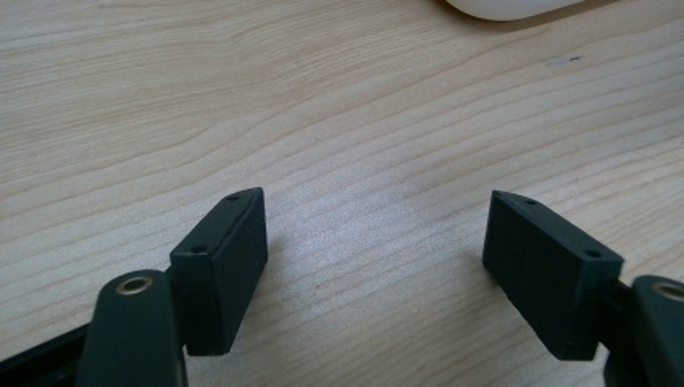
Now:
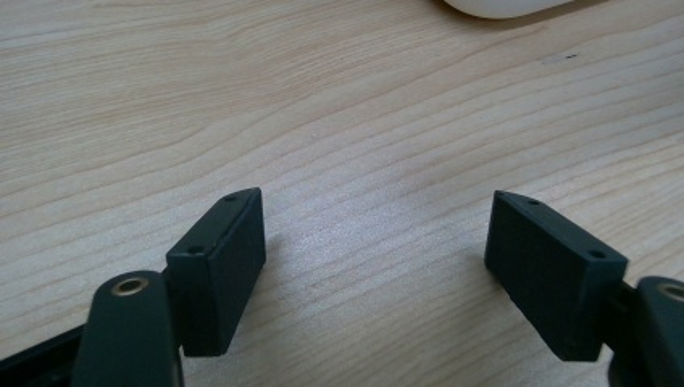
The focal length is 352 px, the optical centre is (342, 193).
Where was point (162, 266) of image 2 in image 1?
[165, 266]
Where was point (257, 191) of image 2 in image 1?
[259, 190]
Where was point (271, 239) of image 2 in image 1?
[275, 240]
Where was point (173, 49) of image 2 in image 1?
[177, 49]
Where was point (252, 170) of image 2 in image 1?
[256, 171]
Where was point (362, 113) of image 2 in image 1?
[366, 115]
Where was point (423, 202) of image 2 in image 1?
[427, 204]
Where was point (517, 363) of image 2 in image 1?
[521, 365]
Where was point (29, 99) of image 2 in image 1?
[34, 99]
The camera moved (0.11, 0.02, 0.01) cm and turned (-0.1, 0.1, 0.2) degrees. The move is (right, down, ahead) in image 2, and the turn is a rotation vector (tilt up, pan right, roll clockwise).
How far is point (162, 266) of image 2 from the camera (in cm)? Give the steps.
Match in image 1: (165, 266)
Lens distortion: small
Without the rotation = (165, 266) rotated by (0.1, -0.1, -0.2) degrees = (165, 266)
Shift in x = 165 - 162 = 3 px, too small to triangulate
Estimated depth ≈ 10.6 cm
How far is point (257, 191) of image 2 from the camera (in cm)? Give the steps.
Match in image 1: (259, 190)
Lens distortion: small
Without the rotation = (259, 190) rotated by (0.1, -0.1, -0.2) degrees = (258, 190)
Shift in x = 258 - 257 = 1 px, too small to triangulate
Estimated depth ≈ 8.9 cm
